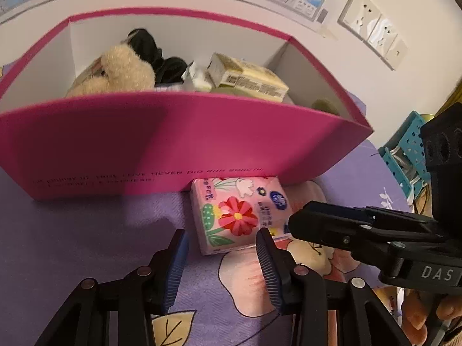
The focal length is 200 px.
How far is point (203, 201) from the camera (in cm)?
12.8
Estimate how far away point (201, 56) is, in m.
0.210
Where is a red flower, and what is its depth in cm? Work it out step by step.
Location: (240, 220)
Edge pixels: (219, 204), (253, 227)
Size in the image = √((253 - 219)² + (227 - 204)²) = 41 px
Real size ≈ 2.8 cm
Depth = focal length × real size / size in the image = 200 × 2.8 / 41 = 13.7 cm
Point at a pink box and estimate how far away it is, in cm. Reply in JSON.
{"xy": [142, 142], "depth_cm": 9.2}
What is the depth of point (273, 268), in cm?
8.2
